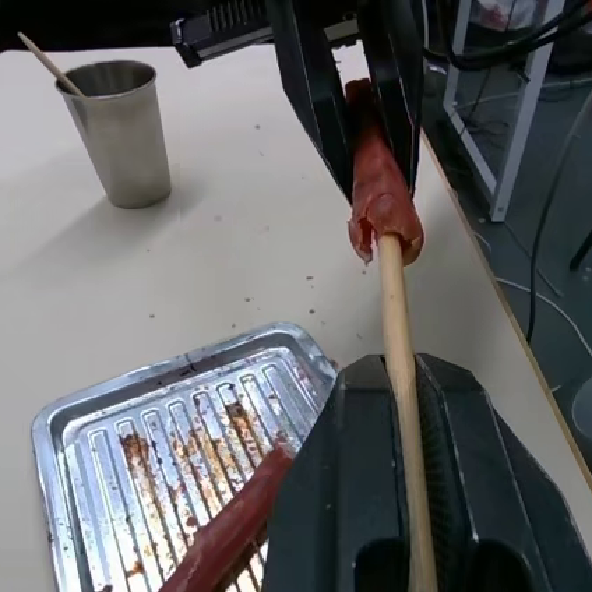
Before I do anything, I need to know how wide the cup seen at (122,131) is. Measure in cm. 5.3 cm
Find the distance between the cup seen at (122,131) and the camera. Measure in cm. 35.9 cm
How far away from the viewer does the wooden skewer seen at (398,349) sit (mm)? 93 mm
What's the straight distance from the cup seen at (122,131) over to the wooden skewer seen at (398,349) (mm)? 341 mm
